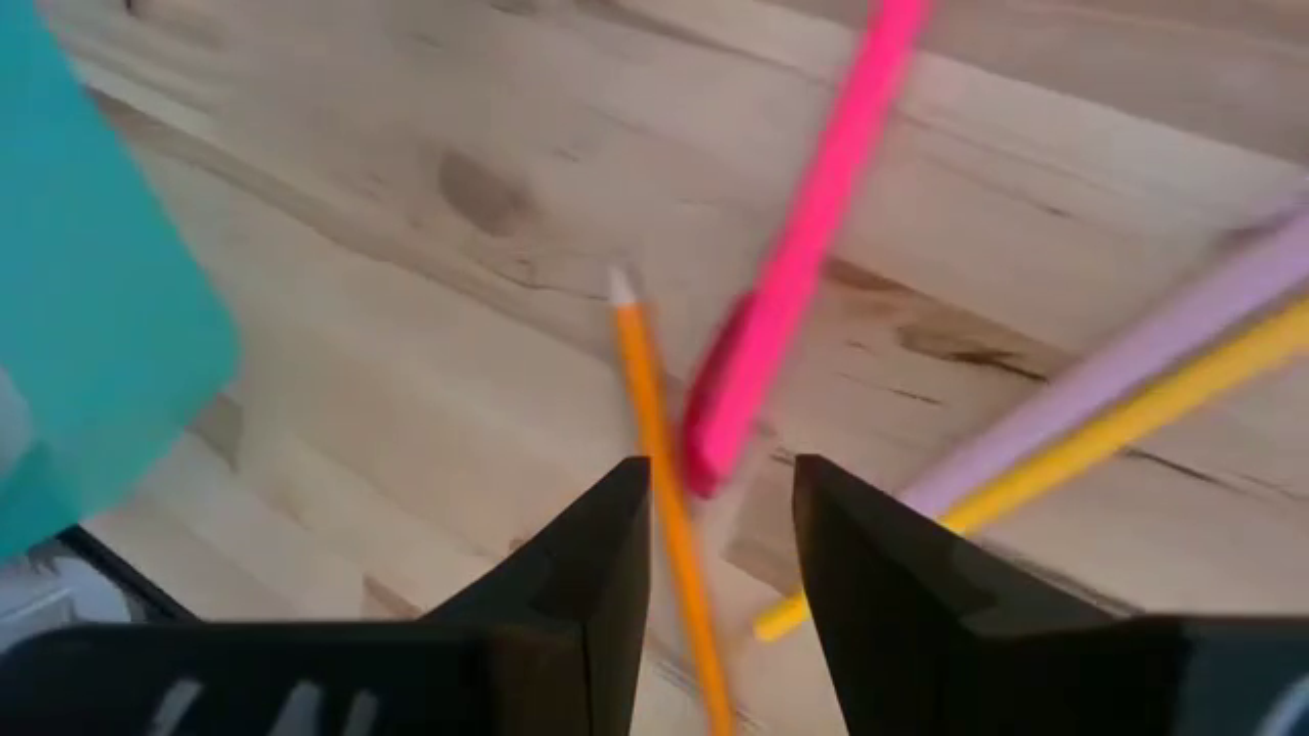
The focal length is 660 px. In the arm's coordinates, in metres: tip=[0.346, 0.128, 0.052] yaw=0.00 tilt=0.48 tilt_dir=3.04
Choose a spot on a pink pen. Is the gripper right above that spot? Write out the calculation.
Pink pen: pixel (802, 262)
Where the gripper would land: (821, 381)
Gap right in the picture ≈ -0.006 m
Gap up in the picture ≈ 0.028 m
Picture right, in the arm's axes = (cos(yaw), sin(yaw)) = (cos(0.00), sin(0.00)) = (1.000, 0.000)
Picture up, in the arm's axes = (-sin(yaw), cos(yaw)) = (0.000, 1.000)
Move = gap right × picture right + gap up × picture up = -0.006 × (1.000, 0.000) + 0.028 × (0.000, 1.000) = (-0.006, 0.028) m
Target = tip + move = (0.346, 0.128) + (-0.006, 0.028) = (0.340, 0.156) m
Length of the move = √((-0.006)² + 0.028²) = 0.029 m
Lined up (within 0.02 m)? 0.029 ≥ 0.02, so no
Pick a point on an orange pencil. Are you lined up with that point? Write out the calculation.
Orange pencil: pixel (671, 512)
Where the gripper would land: (821, 381)
Gap right in the picture ≈ -0.038 m
Gap up in the picture ≈ -0.043 m
Picture right, in the arm's axes = (cos(yaw), sin(yaw)) = (cos(0.00), sin(0.00)) = (1.000, 0.000)
Picture up, in the arm's axes = (-sin(yaw), cos(yaw)) = (0.000, 1.000)
Move = gap right × picture right + gap up × picture up = -0.038 × (1.000, 0.000) + (-0.043) × (0.000, 1.000) = (-0.038, -0.043) m
Target = tip + move = (0.346, 0.128) + (-0.038, -0.043) = (0.308, 0.085) m
Length of the move = √((-0.038)² + (-0.043)²) = 0.057 m
Lined up (within 0.02 m)? 0.057 ≥ 0.02, so no
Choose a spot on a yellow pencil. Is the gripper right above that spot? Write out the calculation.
Yellow pencil: pixel (1064, 467)
Where the gripper would land: (821, 381)
Gap right in the picture ≈ 0.052 m
Gap up in the picture ≈ -0.010 m
Picture right, in the arm's axes = (cos(yaw), sin(yaw)) = (cos(0.00), sin(0.00)) = (1.000, 0.000)
Picture up, in the arm's axes = (-sin(yaw), cos(yaw)) = (0.000, 1.000)
Move = gap right × picture right + gap up × picture up = 0.052 × (1.000, 0.000) + (-0.010) × (0.000, 1.000) = (0.052, -0.010) m
Target = tip + move = (0.346, 0.128) + (0.052, -0.010) = (0.398, 0.118) m
Length of the move = √(0.052² + (-0.010)²) = 0.053 m
Lined up (within 0.02 m)? 0.053 ≥ 0.02, so no
